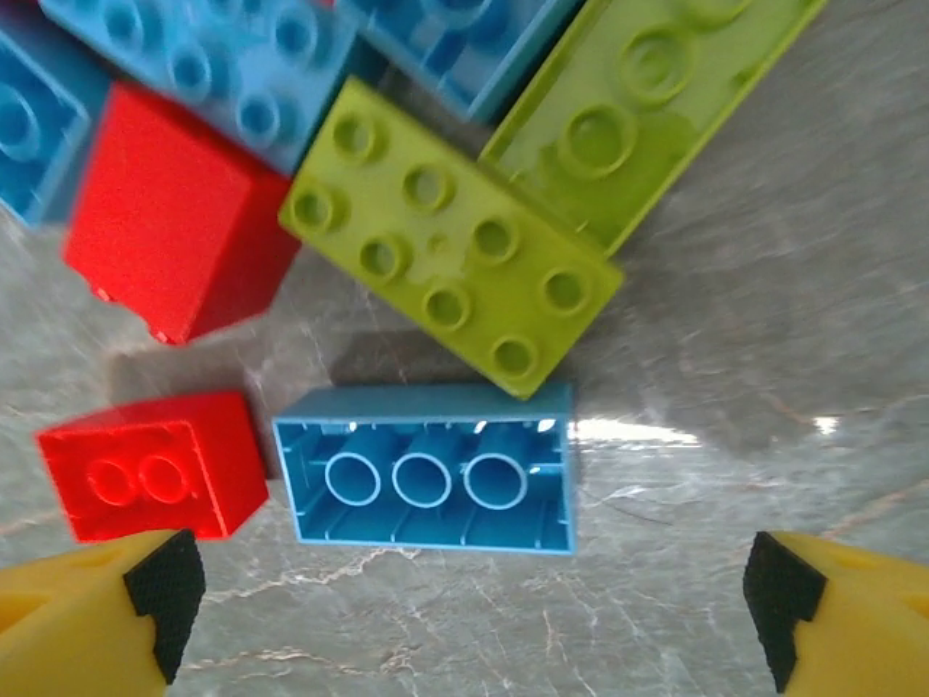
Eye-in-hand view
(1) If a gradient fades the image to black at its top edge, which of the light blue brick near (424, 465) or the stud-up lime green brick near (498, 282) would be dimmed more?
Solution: The stud-up lime green brick
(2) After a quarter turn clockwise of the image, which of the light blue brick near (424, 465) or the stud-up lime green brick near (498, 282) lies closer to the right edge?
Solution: The stud-up lime green brick
